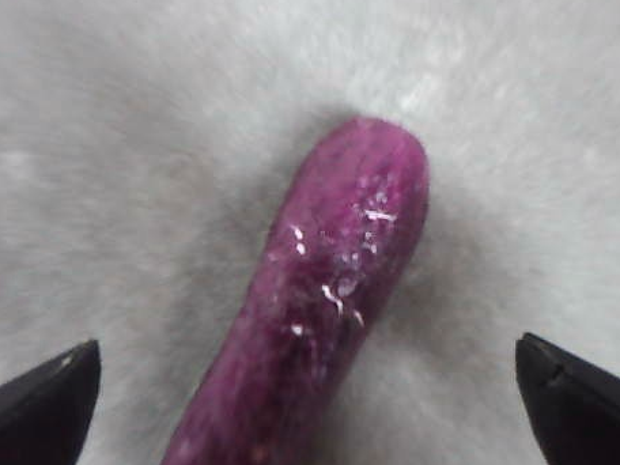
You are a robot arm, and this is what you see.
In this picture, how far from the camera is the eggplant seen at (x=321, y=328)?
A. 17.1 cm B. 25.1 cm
A. 17.1 cm
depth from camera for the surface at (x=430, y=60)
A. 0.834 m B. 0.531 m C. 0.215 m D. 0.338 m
C. 0.215 m
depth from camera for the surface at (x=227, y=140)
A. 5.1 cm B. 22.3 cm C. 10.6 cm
B. 22.3 cm
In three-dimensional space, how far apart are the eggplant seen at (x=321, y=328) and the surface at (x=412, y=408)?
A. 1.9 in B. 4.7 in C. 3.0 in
A. 1.9 in
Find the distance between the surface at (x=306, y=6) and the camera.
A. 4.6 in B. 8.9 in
B. 8.9 in
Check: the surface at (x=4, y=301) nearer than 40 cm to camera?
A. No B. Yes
B. Yes
